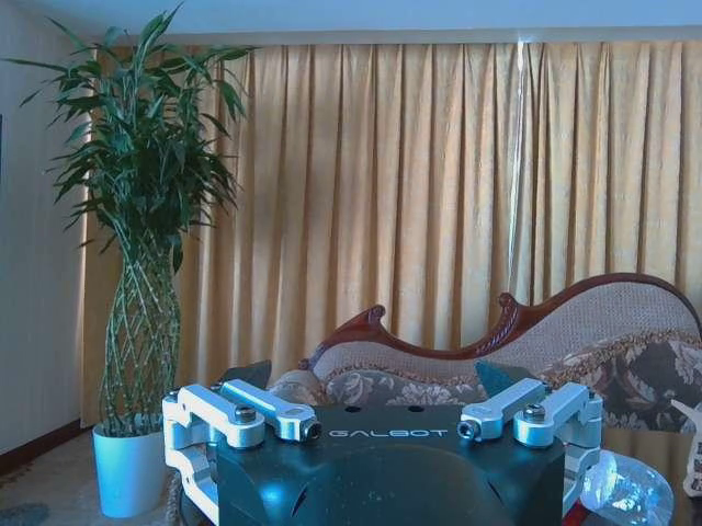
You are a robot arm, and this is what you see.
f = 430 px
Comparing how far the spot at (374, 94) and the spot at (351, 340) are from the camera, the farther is the spot at (374, 94).
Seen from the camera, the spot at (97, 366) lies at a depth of 2.53 m.
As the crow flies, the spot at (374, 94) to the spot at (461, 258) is 1.05 m.
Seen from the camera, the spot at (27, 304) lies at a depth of 2.20 m.
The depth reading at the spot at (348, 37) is 2.39 m.
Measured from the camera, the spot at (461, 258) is 2.42 m away.
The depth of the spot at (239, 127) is 2.53 m.
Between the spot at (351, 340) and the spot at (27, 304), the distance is 1.70 m.
